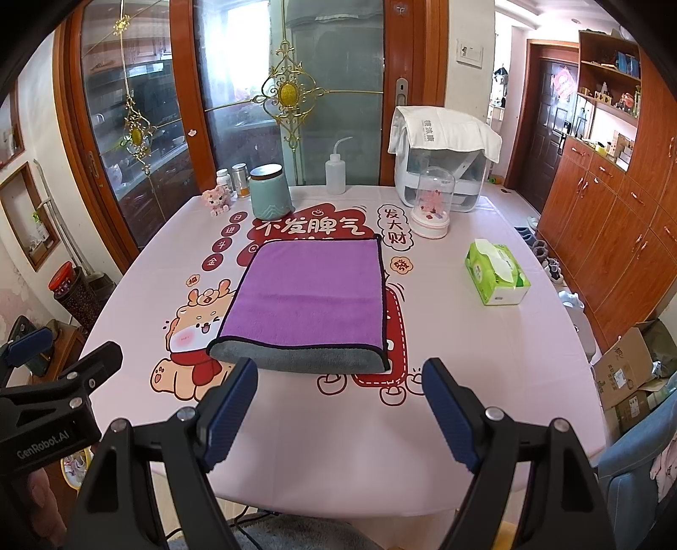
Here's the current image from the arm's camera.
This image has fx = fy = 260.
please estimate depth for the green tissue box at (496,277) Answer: 0.433m
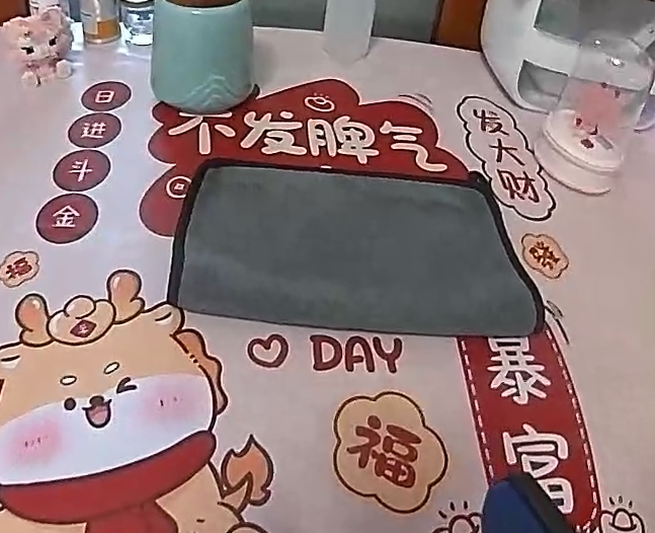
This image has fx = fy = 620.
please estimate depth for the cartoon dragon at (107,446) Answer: 0.377m
